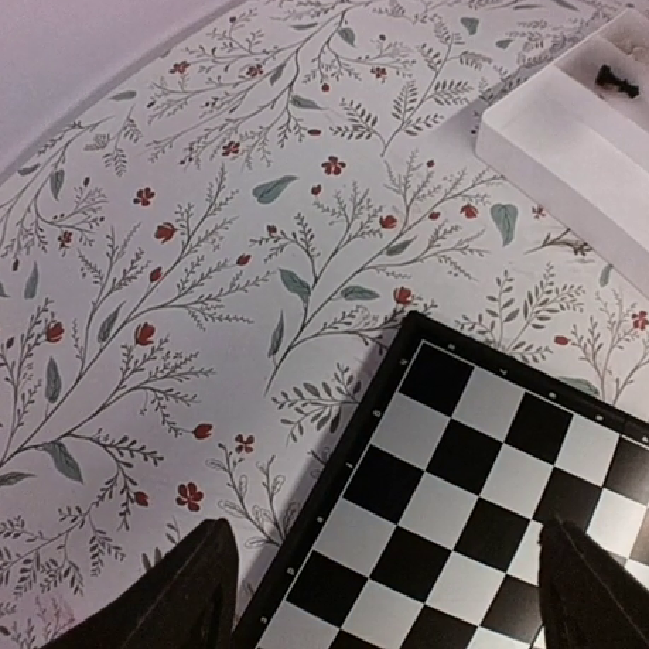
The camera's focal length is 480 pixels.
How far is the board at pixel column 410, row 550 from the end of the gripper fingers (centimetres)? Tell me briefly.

Estimated at 14.8 cm.

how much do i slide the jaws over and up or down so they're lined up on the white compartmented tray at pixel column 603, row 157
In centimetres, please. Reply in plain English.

16.8 cm right and 4.4 cm up to line up with the white compartmented tray at pixel column 603, row 157.

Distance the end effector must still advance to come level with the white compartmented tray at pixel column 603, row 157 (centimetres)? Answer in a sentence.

The white compartmented tray at pixel column 603, row 157 is 29.4 cm ahead.

